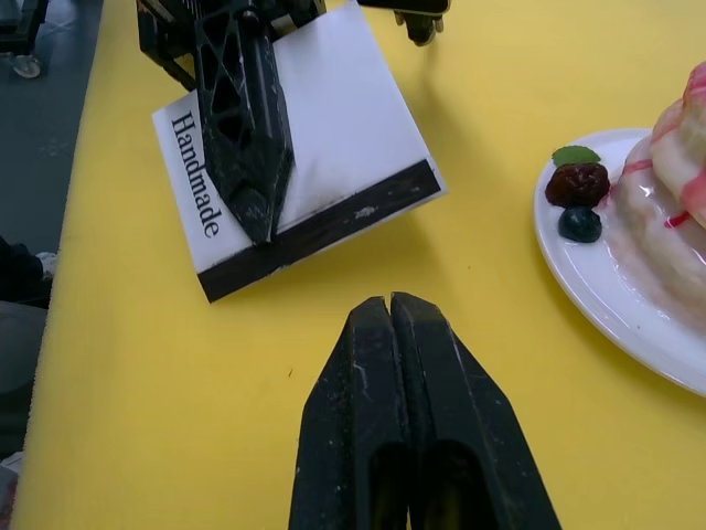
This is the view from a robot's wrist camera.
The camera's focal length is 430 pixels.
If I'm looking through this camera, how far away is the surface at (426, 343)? 72 mm, roughly.
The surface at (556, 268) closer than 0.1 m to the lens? no
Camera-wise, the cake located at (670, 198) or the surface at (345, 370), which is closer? The surface at (345, 370), I think.
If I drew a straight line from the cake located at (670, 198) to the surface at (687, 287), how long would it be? 31 mm or so.
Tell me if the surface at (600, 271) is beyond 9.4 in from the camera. no
